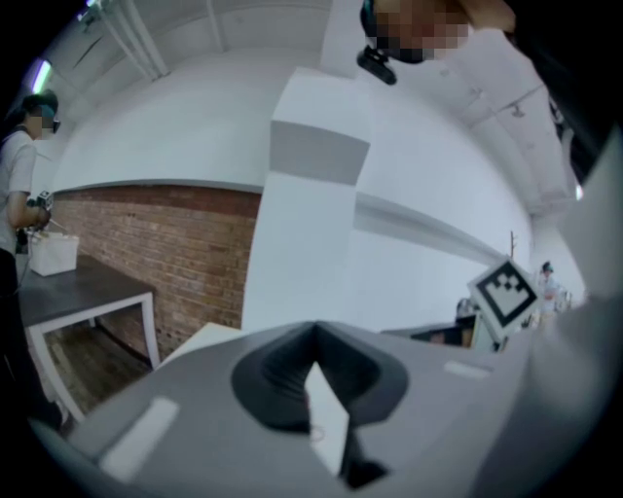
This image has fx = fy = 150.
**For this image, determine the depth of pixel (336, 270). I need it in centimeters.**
Roughly 61.0 cm

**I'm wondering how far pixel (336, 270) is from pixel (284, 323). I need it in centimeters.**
Roughly 31.2 cm

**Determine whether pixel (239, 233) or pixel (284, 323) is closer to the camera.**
Pixel (284, 323)

